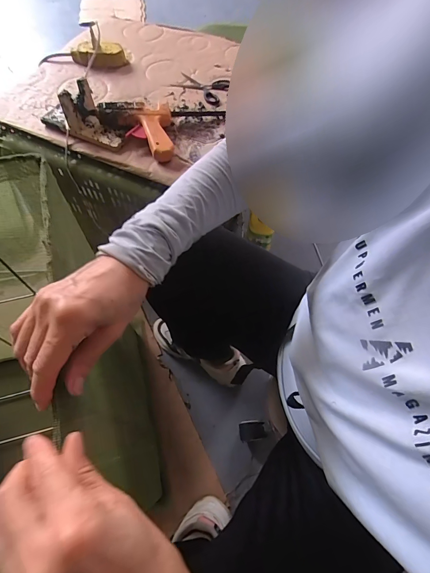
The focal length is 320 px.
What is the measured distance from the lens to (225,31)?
1444mm

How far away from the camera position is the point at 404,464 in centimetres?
22.5

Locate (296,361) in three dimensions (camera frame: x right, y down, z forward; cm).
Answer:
(9.5, 8.8, 37.2)

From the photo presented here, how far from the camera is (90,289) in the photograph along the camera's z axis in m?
0.240

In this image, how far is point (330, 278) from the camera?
0.318 m

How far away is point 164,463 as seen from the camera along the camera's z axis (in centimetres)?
72.6

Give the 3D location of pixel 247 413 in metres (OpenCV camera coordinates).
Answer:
(0.079, 0.306, 0.766)

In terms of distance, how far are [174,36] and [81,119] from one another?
0.451 meters

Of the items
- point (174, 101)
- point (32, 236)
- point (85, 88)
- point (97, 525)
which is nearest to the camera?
point (97, 525)

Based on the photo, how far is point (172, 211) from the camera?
297 millimetres

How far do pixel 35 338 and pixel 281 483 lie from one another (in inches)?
13.49

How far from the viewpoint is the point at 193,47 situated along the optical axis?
34.55 inches

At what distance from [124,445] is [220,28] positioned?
1.683m

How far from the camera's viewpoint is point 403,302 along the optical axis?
24.7cm

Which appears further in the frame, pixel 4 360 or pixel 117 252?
pixel 4 360

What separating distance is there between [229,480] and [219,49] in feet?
3.600

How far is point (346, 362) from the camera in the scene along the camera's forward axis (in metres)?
0.288

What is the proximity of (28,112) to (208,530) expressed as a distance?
95.9cm

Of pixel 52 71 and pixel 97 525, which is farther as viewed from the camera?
pixel 52 71

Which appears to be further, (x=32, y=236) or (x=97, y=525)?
(x=32, y=236)

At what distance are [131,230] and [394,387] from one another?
24.6cm

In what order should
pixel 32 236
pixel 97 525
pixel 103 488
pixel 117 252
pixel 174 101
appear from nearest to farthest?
1. pixel 97 525
2. pixel 103 488
3. pixel 117 252
4. pixel 174 101
5. pixel 32 236

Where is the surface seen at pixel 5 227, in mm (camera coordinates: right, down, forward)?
(-588, -167, 892)
